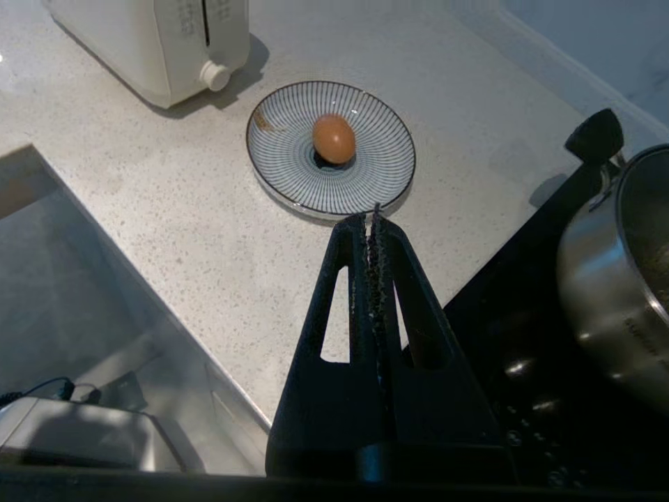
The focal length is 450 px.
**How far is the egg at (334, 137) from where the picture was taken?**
18.0 inches

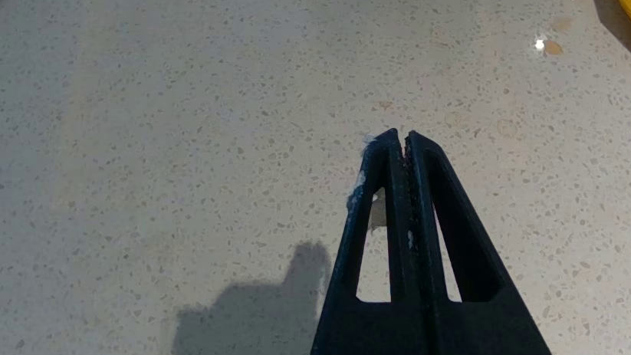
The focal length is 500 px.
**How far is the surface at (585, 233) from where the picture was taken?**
11.7 inches

